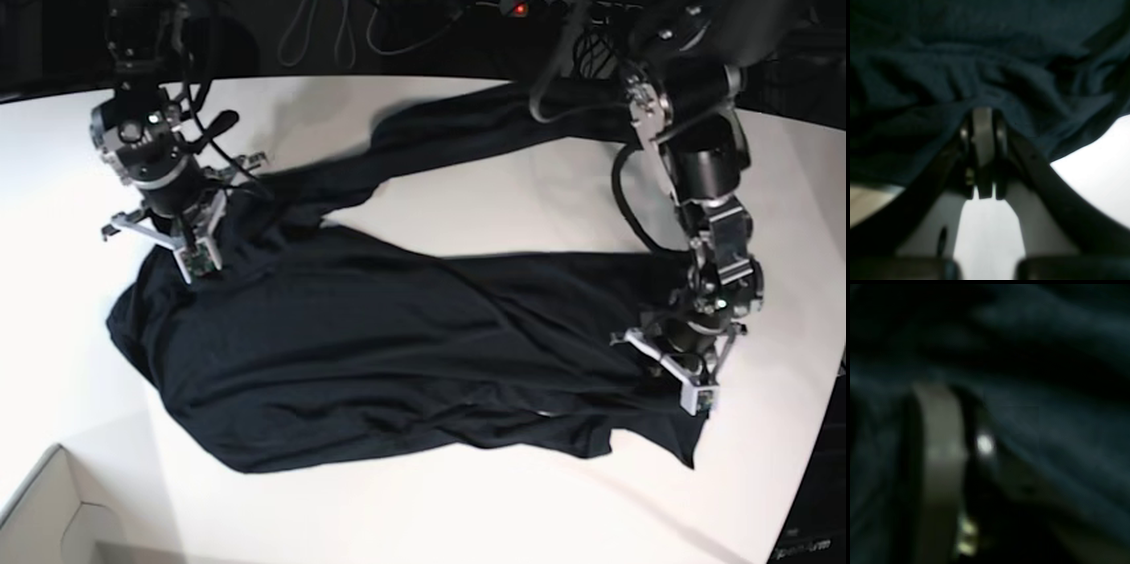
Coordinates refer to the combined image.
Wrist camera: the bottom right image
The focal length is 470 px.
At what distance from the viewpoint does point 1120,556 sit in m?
0.073

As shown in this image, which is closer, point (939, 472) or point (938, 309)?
point (939, 472)

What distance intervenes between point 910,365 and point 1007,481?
47mm

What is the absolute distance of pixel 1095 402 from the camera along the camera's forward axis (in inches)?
5.24

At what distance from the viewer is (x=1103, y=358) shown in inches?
5.07

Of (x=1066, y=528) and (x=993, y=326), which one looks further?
(x=993, y=326)

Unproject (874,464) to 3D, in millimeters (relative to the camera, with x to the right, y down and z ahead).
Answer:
(-28, 10, 111)

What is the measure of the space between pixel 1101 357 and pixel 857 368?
0.062m

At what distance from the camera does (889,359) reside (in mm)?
119

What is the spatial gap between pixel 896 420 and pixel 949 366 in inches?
0.86

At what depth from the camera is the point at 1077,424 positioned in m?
0.131

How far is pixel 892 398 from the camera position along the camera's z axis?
0.115 metres

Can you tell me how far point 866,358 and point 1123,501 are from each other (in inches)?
2.92

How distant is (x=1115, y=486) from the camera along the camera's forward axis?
4.99 inches

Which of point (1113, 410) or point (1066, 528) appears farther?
point (1113, 410)

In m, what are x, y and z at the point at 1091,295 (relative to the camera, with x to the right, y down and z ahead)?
(0.026, -0.034, 0.137)

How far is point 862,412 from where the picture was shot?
11.2cm
